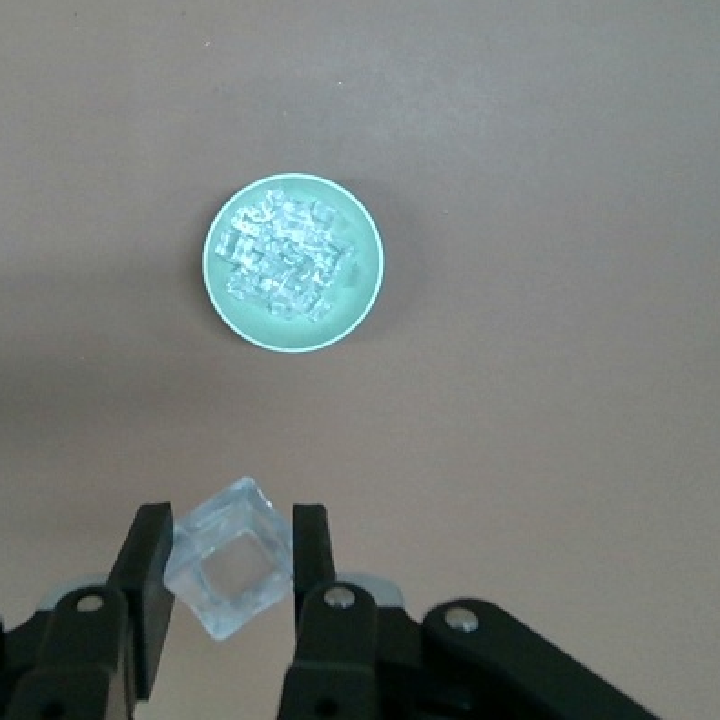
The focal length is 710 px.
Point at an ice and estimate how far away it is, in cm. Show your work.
Location: (230, 564)
Opposite edges: (195, 508), (265, 608)
Apparent size = √((265 − 195)² + (608 − 508)²) = 122 px
Real size ≈ 2.8 cm
Depth = focal length × real size / apparent size = 710 × 2.8 / 122 = 16.3 cm
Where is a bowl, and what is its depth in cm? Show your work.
Location: (352, 292)
Opposite edges: (203, 263), (383, 263)
Apparent size = 383 − 203 = 180 px
Real size ≈ 13.8 cm
Depth = focal length × real size / apparent size = 710 × 13.8 / 180 = 54.4 cm
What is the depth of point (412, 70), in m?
0.556
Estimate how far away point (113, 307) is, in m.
0.587
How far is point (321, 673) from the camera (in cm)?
9.3
